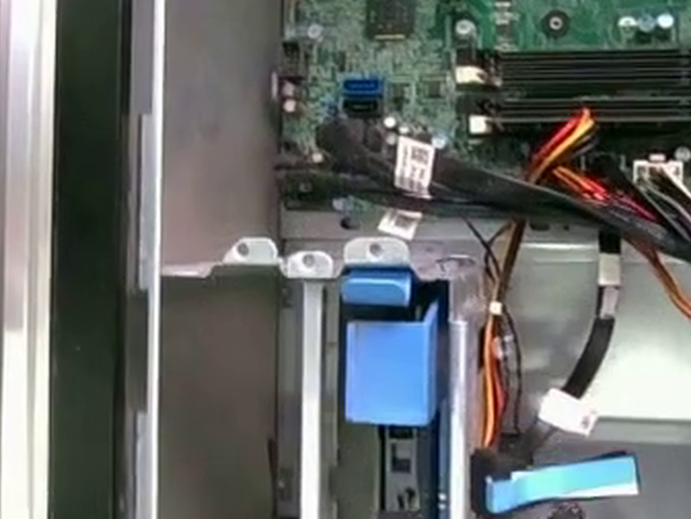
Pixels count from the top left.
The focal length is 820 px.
1. From the camera's point of view, is the point at (297, 89) or the point at (7, 445) farther away?
point at (7, 445)
2. From the camera's point of view, is the point at (144, 217) or the point at (367, 116) farther away?
point at (367, 116)
3. From the camera's point of view, is the point at (646, 200) or the point at (498, 505) farther away?
point at (646, 200)
4. Report the point-to-point distance between the point at (367, 116) and the point at (391, 394). Answer in millimeters. Leave out the unit.
165
5. distance the point at (297, 89) and the point at (144, 217)
Answer in millimeters. Leave out the unit.
155
6. what is distance of the point at (391, 394) to the camera
Answer in millimeters. Leave out the unit.
213
